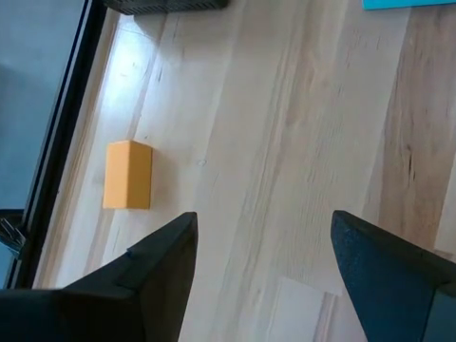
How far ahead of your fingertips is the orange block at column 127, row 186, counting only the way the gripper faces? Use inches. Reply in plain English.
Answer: The approach depth from the fingertips to the orange block at column 127, row 186 is about 5.9 inches.
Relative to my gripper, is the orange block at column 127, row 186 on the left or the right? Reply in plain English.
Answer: The orange block at column 127, row 186 is positioned to the gripper's left.
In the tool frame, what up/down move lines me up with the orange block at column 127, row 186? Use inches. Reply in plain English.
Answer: The up/down offset of the orange block at column 127, row 186 from the tool axis, in the gripper's frame, is 1.8 inches down.
